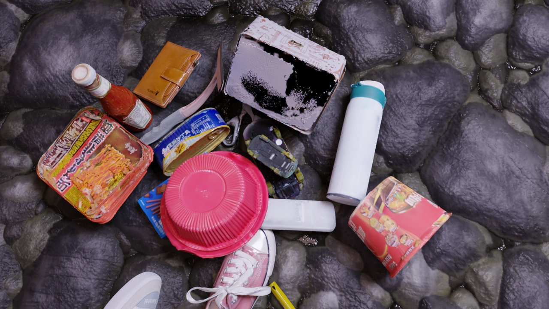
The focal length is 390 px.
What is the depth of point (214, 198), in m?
0.622
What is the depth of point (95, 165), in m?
0.692
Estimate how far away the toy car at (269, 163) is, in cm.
71.8
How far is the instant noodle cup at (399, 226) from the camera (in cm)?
63.0
